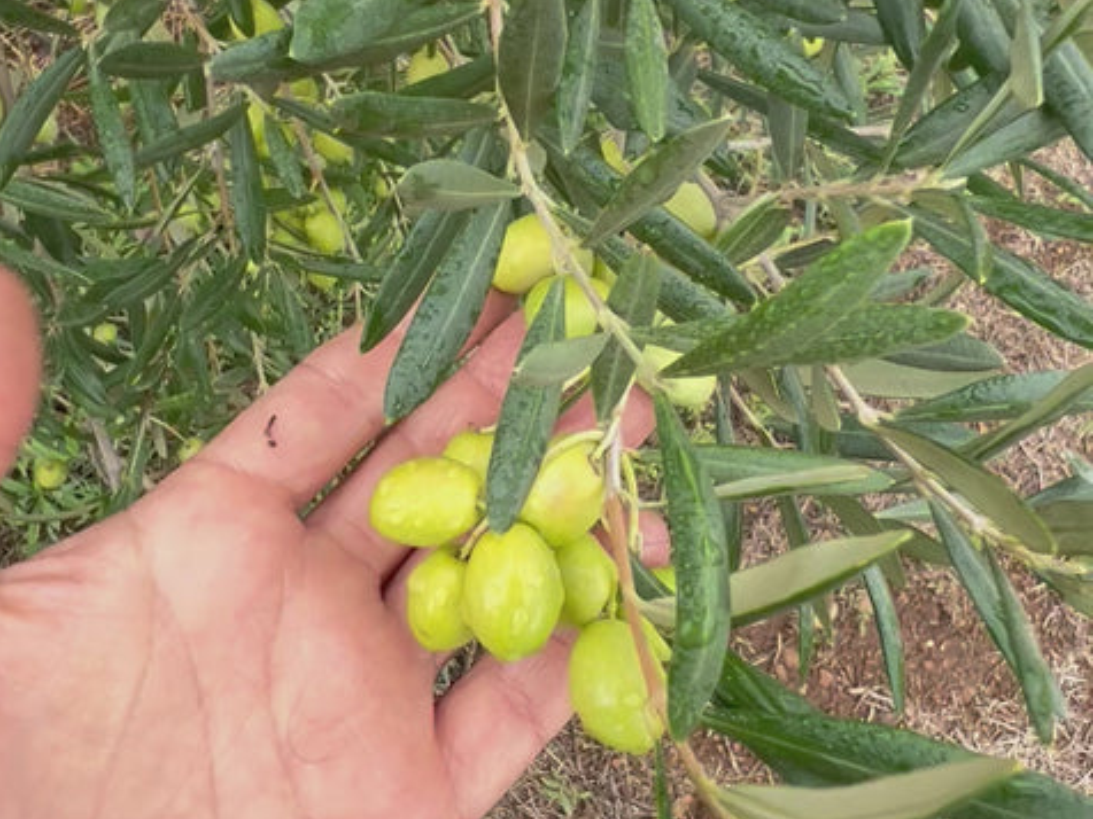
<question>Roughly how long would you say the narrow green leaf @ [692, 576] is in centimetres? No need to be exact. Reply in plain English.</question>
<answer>5 centimetres.</answer>
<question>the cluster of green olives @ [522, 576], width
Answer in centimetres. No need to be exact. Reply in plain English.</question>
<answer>Just about 4 centimetres.</answer>
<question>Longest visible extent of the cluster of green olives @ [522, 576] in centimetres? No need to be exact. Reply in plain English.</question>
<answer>Roughly 7 centimetres.</answer>
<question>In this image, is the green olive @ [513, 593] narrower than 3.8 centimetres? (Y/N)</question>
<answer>Y.</answer>
